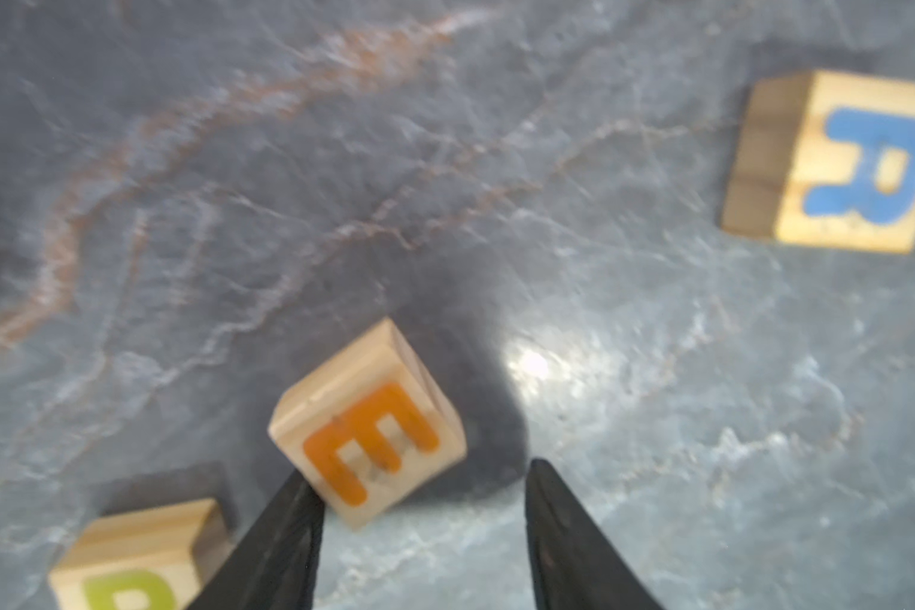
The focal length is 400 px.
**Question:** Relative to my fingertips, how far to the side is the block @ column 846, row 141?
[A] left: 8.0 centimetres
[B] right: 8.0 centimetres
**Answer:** [B]

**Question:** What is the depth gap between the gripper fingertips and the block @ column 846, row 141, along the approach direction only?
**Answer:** 1.3 centimetres

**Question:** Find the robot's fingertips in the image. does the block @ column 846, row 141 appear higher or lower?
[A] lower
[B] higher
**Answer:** [B]

